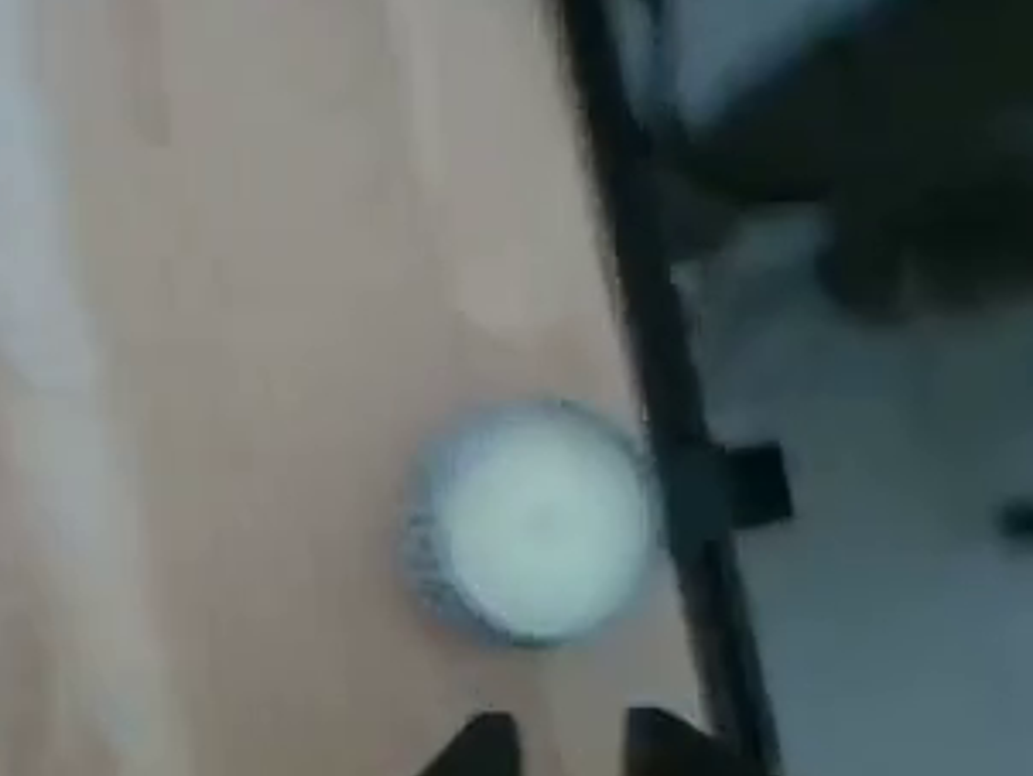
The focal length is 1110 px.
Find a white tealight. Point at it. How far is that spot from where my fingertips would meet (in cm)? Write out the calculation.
Where the fingertips would meet: at (562, 748), depth ≈ 11.0 cm
White tealight: at (531, 517), depth ≈ 28.6 cm
Ahead = object depth − fingertip depth = 28.6 − 11.0 = 17.6 cm
Right of the fingertips ≈ 0.8 cm
Down from the fingertips ≈ -2.9 cm
Distance = √(ahead² + right² + down²) = √(17.6² + 0.8² + (-2.9)²) = 17.9 cm
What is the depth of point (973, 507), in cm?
33.8
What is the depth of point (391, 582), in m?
0.288
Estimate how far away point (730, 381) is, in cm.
31.7
